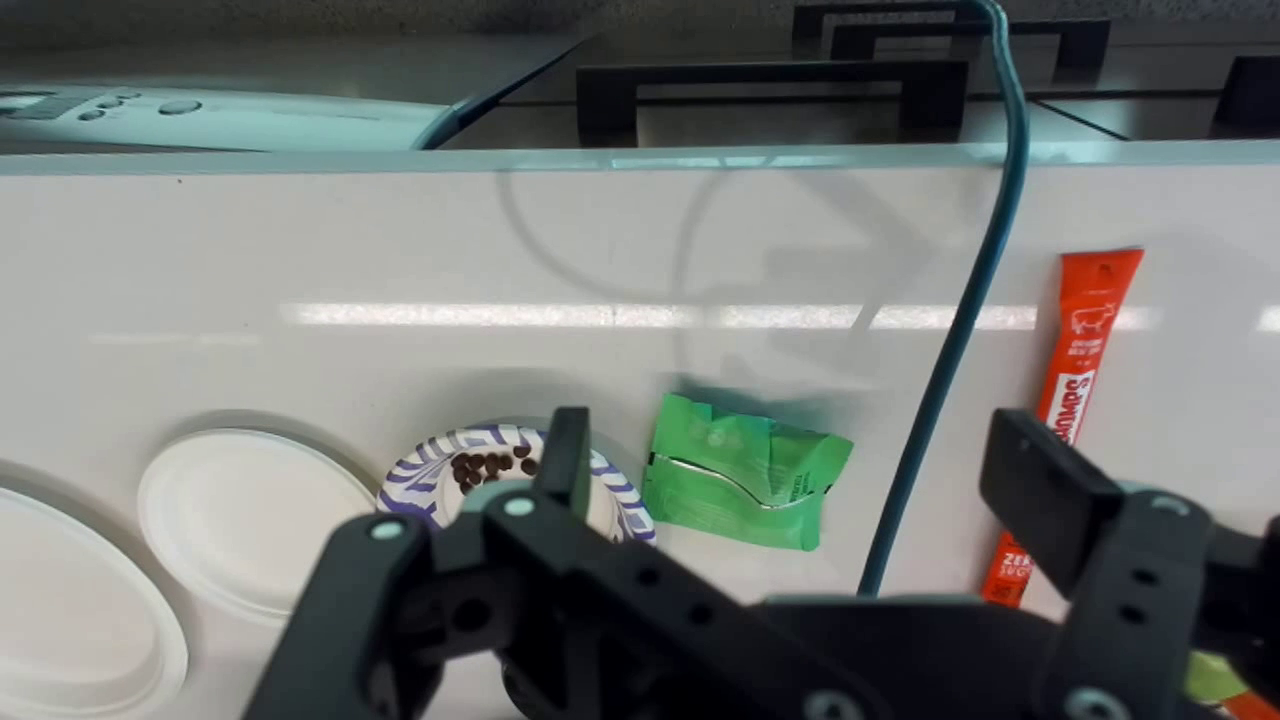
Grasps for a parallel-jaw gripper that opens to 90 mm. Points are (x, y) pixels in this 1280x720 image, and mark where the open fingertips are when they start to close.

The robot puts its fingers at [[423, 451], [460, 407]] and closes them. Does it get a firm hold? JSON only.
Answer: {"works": false, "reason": "too_narrow"}

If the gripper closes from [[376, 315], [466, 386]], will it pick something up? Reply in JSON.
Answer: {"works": false, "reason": "finger_hits_object"}

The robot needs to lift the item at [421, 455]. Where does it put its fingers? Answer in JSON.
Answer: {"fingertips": [[389, 395], [488, 461]]}

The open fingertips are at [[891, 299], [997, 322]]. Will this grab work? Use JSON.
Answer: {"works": true}

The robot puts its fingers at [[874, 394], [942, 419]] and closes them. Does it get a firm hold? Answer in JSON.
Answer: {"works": true}

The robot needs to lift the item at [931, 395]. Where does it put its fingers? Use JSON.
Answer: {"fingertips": [[904, 259], [972, 388]]}

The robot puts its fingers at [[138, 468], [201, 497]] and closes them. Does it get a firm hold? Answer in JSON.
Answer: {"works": true}

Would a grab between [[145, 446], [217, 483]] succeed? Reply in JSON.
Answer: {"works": true}

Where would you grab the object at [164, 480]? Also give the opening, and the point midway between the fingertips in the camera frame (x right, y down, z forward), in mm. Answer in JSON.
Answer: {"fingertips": [[142, 445], [213, 488]], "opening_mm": 43, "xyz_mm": [-264, 59, 416]}

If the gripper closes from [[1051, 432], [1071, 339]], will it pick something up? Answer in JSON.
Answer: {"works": false, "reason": "finger_hits_object"}

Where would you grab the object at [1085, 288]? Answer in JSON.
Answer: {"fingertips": [[1022, 352], [1120, 354]]}

